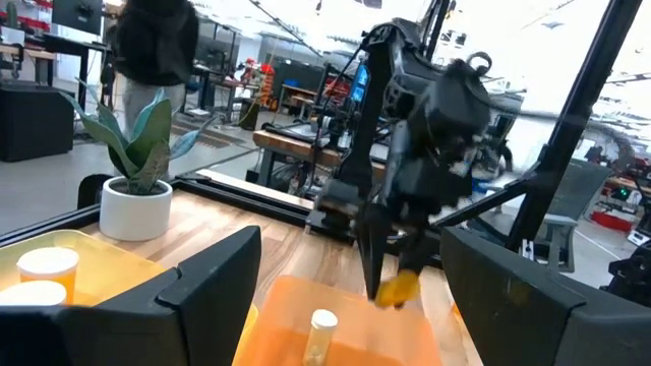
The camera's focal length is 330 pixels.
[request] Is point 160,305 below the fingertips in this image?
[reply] yes
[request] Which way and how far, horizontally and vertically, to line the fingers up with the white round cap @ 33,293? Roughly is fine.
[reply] left 26 centimetres, down 13 centimetres
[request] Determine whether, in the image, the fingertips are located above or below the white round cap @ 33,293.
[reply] above
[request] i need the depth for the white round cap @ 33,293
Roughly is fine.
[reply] ~28 centimetres
